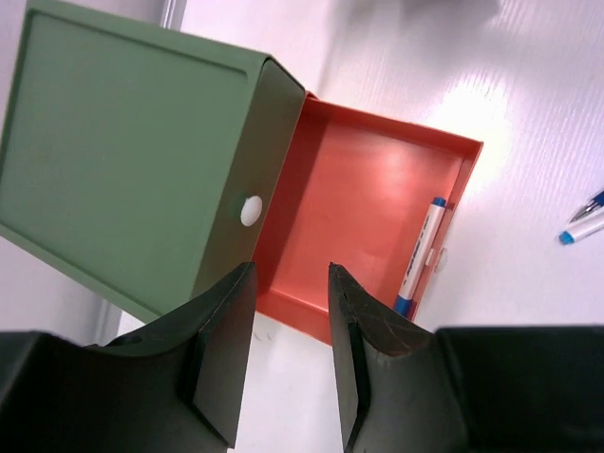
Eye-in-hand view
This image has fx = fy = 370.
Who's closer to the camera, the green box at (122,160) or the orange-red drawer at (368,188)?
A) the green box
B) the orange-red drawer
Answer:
A
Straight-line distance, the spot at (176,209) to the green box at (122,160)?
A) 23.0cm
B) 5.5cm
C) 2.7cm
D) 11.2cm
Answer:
B
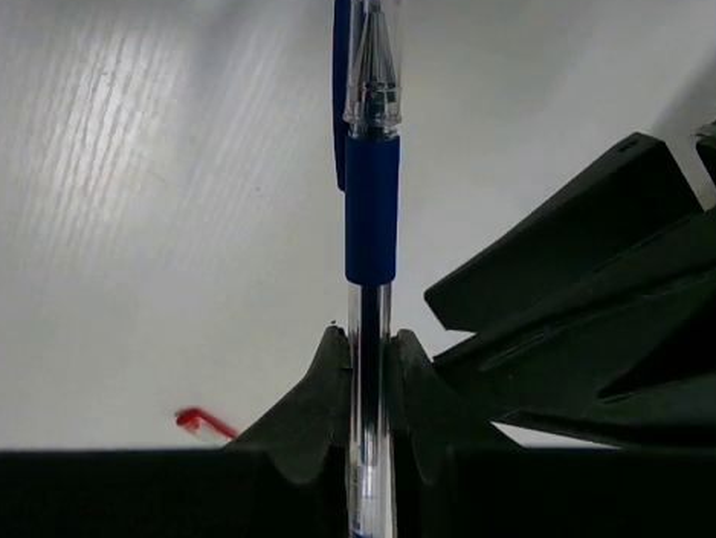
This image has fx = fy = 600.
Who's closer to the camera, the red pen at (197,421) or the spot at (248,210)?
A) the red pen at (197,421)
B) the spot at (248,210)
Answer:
B
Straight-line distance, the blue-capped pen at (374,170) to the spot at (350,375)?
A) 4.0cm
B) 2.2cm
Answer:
A
